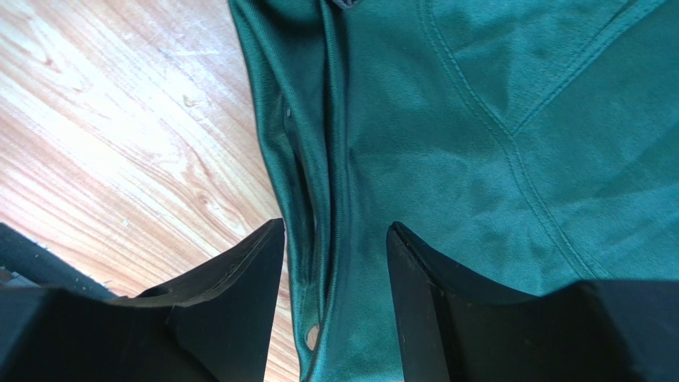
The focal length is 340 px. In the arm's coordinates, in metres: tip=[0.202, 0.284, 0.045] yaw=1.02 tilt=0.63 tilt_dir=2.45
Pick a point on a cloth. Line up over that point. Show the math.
Cloth: pixel (468, 118)
Where the gripper would land: (329, 211)
Gap right in the image ≈ 0.070 m
Gap up in the image ≈ 0.045 m
Image right, in the arm's axes = (cos(yaw), sin(yaw)) = (cos(1.02), sin(1.02)) = (0.523, 0.852)
Image up, in the arm's axes = (-sin(yaw), cos(yaw)) = (-0.852, 0.523)
Move = gap right · image right + gap up · image up = 0.070 · (0.523, 0.852) + 0.045 · (-0.852, 0.523) = (-0.002, 0.083) m
New position = tip + move = (0.202, 0.284) + (-0.002, 0.083) = (0.200, 0.367) m
Length of the move = √((-0.002)² + 0.083²) = 0.083 m
Lined up already (within 0.02 m)? 0.083 ≥ 0.02, so no
